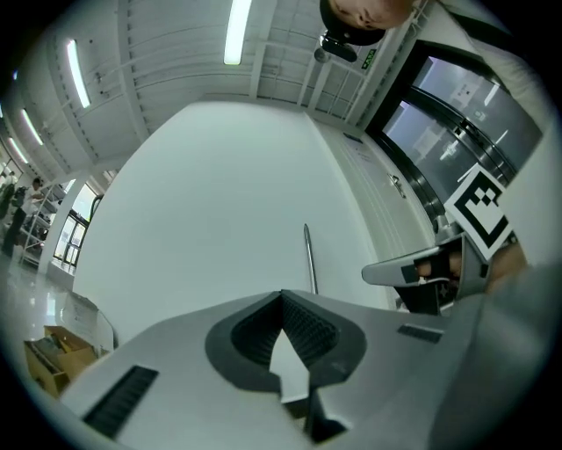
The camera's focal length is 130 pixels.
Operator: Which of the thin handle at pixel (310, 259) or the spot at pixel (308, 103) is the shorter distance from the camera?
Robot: thin handle at pixel (310, 259)
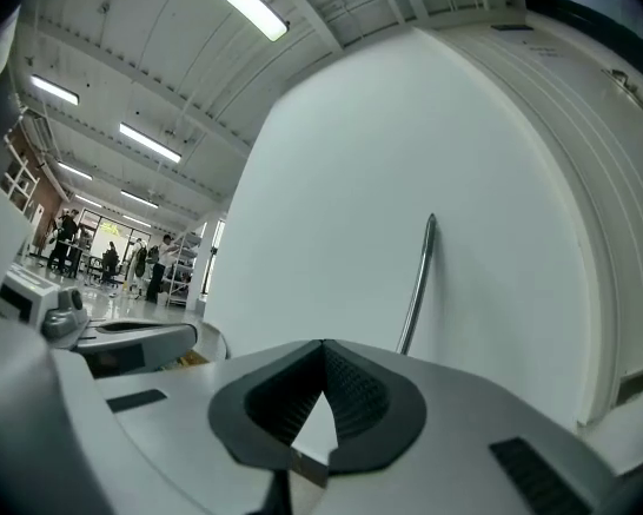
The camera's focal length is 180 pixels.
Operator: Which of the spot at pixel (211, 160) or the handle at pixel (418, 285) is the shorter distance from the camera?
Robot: handle at pixel (418, 285)
